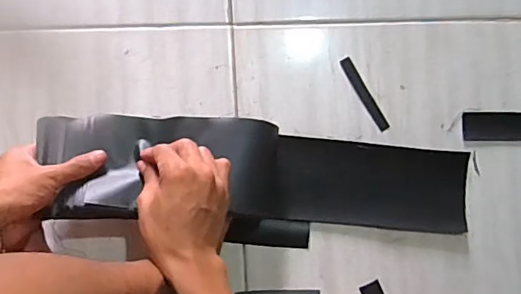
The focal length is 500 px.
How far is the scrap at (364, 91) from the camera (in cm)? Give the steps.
Endpoints: (343, 58), (385, 130)
Actual size ≈ 10.2 cm
Size in the image = sqrt((385 - 343)^2 + (130 - 58)^2) = 83 px
Depth = focal length * actual size / size in the image = 500 * 10.2 / 83 = 61.4 cm
